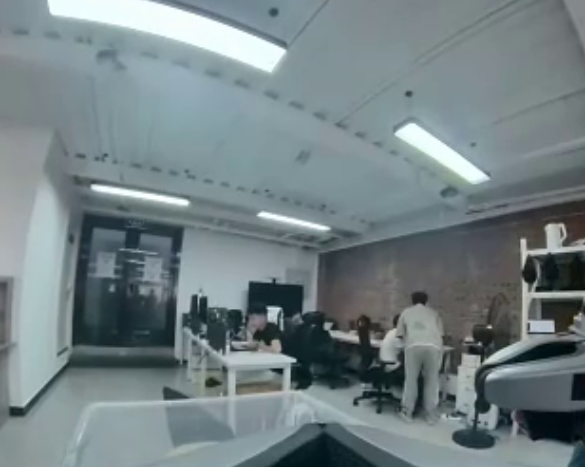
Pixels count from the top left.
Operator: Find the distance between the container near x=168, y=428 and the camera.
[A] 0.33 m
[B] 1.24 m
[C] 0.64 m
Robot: C
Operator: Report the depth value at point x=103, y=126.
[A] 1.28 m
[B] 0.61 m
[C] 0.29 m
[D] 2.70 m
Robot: D
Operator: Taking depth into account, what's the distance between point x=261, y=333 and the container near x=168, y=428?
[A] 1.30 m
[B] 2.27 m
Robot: B
